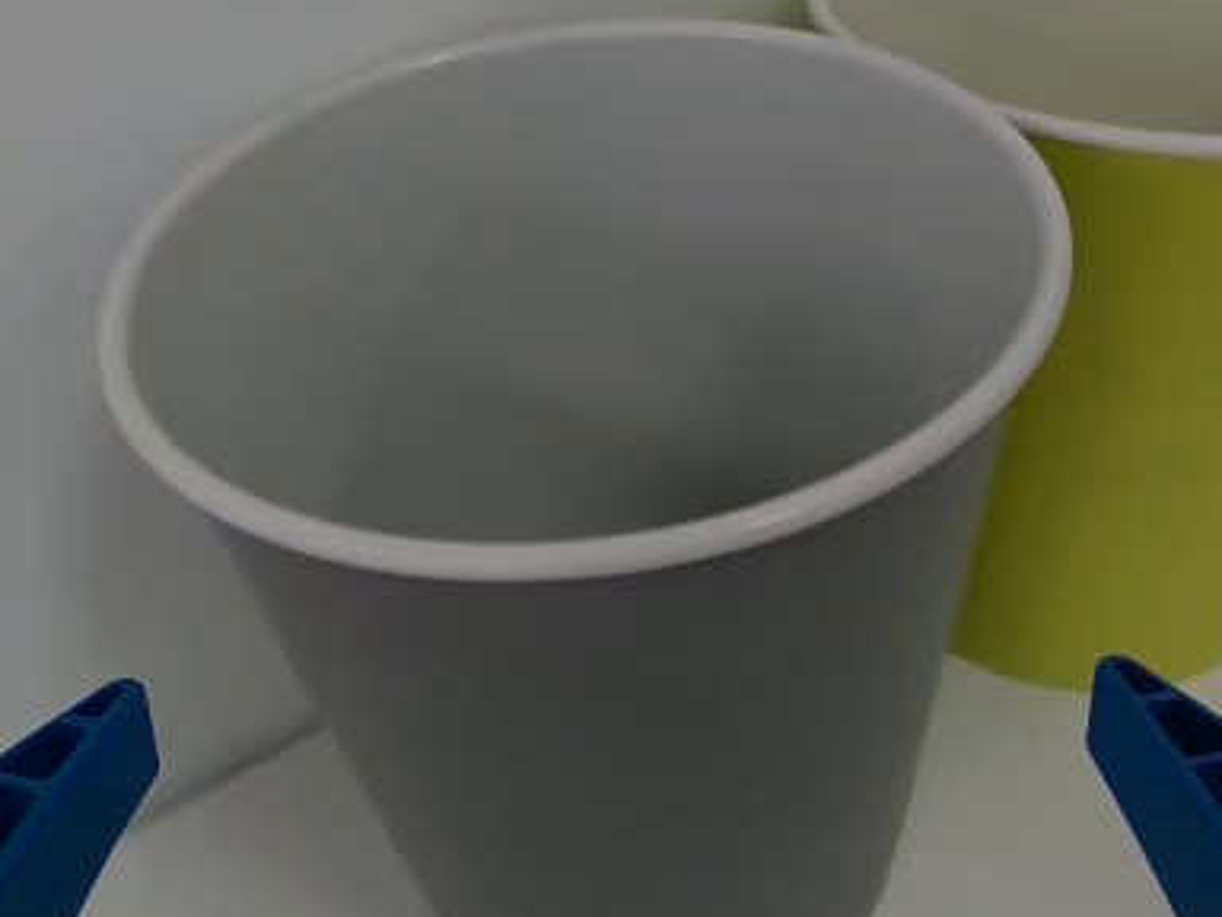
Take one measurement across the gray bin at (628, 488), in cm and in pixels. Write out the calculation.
Real size: about 23.7 cm
Edge pixels: (411, 860), (670, 27)
Size in the image = sqrt((670 - 411)^2 + (860 - 27)^2) = 872 px
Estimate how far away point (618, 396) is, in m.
0.41
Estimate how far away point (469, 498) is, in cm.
41.9
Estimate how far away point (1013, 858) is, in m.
0.39
